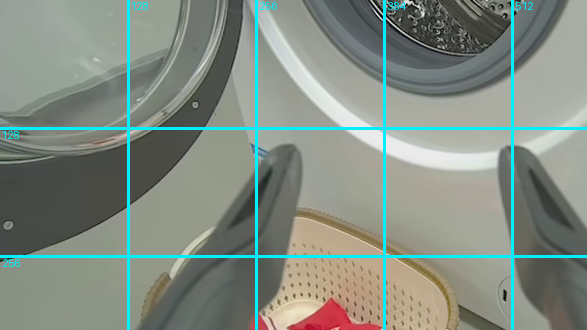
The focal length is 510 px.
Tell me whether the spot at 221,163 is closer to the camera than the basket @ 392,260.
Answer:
No.
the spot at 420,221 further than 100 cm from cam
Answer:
No.
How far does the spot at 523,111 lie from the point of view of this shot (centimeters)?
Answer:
41.8 cm.
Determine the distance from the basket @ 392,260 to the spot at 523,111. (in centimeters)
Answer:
Best guess: 20.9 cm.
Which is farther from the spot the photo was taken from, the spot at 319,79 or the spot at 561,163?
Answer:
The spot at 319,79 is the farther one.
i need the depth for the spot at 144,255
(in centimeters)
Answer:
Around 82.4 cm.
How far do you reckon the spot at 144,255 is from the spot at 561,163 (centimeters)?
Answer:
approx 63.2 cm
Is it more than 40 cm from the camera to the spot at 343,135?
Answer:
Yes.
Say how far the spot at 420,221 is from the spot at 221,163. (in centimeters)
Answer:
Looks like 53.9 cm.
